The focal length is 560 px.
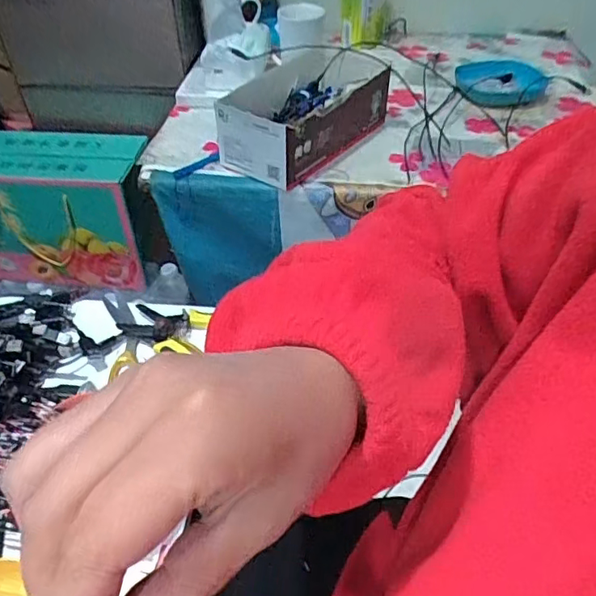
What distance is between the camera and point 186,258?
89.3 cm

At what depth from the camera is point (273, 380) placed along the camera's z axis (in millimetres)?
183

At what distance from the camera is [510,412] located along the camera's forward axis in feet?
0.88

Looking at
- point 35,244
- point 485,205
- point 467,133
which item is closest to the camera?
point 485,205

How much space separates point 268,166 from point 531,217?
20.00 inches

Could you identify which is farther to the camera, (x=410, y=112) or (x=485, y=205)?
(x=410, y=112)

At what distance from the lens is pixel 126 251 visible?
989 millimetres

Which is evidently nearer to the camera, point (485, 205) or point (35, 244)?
point (485, 205)

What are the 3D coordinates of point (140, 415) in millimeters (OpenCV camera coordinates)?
(-45, 34, 159)

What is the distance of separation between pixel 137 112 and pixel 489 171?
807 mm

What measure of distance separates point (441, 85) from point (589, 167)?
0.78 m

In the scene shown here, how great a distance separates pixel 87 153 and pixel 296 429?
90.0 cm

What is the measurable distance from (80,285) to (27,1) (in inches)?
18.69

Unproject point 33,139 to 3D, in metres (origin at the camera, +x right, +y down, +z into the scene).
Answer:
(-0.458, -0.274, 0.970)

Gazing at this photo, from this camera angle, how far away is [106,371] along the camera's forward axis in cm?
56.5

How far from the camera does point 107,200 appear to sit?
0.91m

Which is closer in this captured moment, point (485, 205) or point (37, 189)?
point (485, 205)

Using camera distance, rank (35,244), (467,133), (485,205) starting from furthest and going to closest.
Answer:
(35,244)
(467,133)
(485,205)

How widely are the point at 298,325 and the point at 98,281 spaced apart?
89.8cm

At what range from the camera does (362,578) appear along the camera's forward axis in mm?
407

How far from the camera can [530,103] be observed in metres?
0.92

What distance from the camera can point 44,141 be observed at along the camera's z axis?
96.6cm

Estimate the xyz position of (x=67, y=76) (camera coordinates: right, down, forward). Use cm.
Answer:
(-39.1, -37.6, 95.2)
